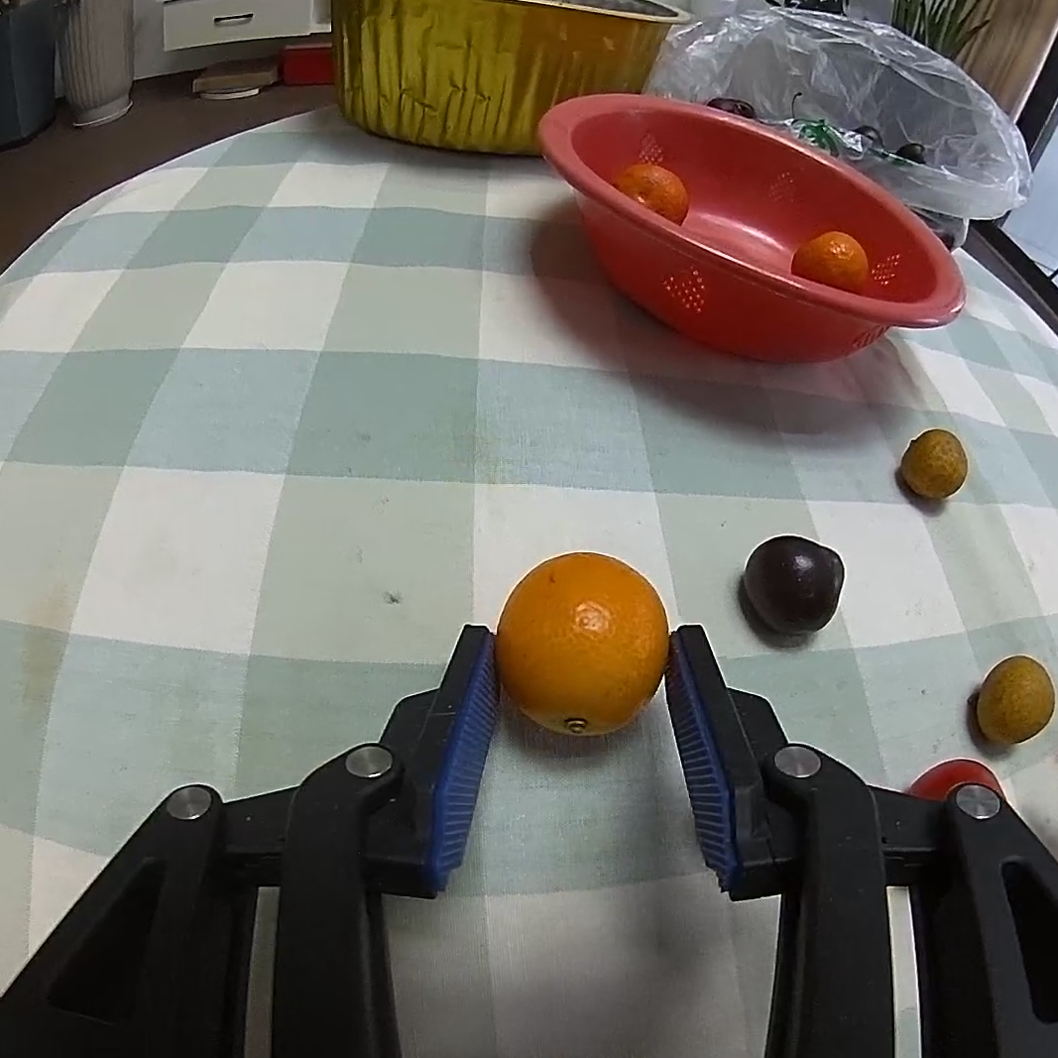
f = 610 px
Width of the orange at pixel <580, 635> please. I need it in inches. 1.3
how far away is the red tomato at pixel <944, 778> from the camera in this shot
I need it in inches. 4.7
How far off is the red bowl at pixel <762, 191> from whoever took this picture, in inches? 11.9
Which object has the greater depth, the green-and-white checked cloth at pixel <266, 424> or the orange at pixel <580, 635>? green-and-white checked cloth
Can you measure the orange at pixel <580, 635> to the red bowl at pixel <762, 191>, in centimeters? 29.3
